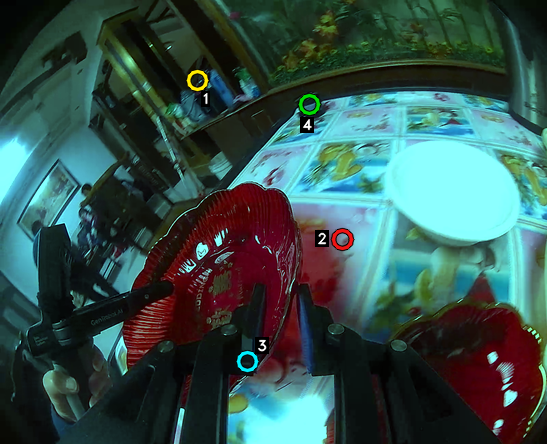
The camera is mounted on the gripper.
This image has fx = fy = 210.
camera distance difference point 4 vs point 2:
215 millimeters
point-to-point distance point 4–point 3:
502 millimeters
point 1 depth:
1427 millimeters
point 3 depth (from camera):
67 millimeters
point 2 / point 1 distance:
2036 millimeters
